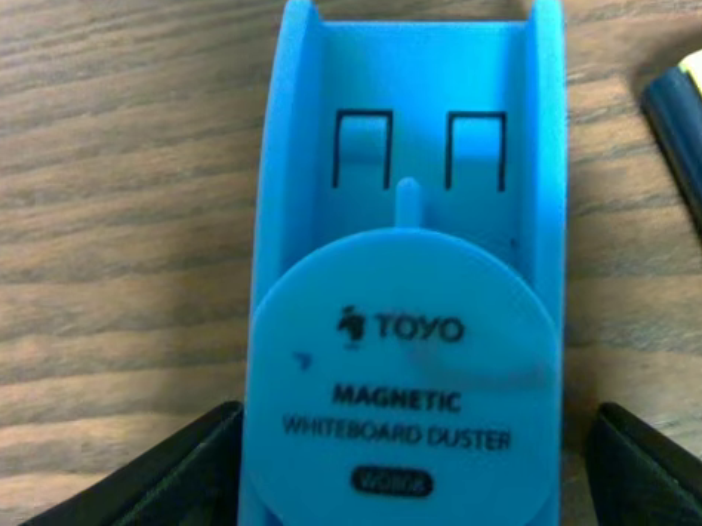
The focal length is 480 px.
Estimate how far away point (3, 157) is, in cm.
11.5
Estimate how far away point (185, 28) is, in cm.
11.3
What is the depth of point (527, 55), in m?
0.091
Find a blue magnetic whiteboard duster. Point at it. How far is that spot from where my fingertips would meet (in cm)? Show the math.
Where the fingertips would meet: pixel (412, 430), depth: about 9.5 cm
Blue magnetic whiteboard duster: pixel (402, 436), depth: about 7.4 cm
Forward = object depth - fingertip depth = 7.4 - 9.5 = -2.1 cm
Right of the fingertips: about -0.1 cm
Down from the fingertips: about -0.7 cm
Distance = sqrt(forward^2 + right^2 + down^2) = sqrt((-2.1)^2 + (-0.1)^2 + (-0.7)^2) = 2.2 cm
